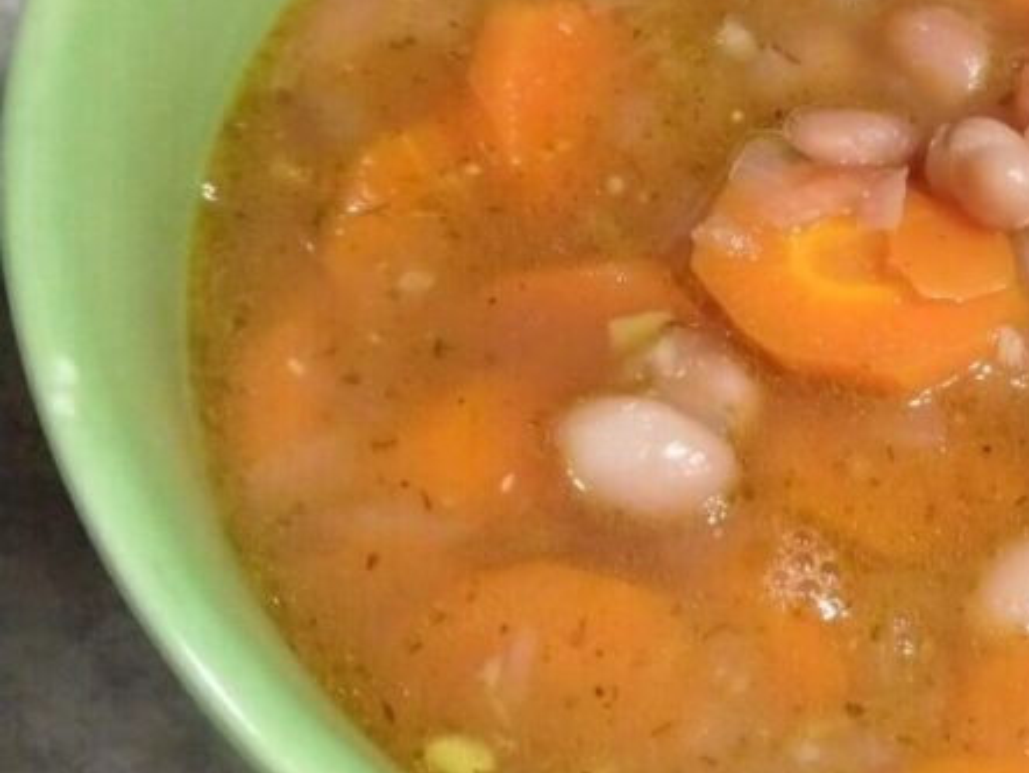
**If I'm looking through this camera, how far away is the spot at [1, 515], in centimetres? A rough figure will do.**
About 31 cm

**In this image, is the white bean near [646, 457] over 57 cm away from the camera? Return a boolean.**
False

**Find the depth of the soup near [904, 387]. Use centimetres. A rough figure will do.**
About 30 cm

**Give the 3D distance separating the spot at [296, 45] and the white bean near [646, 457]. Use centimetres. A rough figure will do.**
About 5 cm

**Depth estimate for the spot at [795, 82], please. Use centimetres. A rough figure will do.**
About 32 cm

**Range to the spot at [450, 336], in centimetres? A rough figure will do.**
About 30 cm

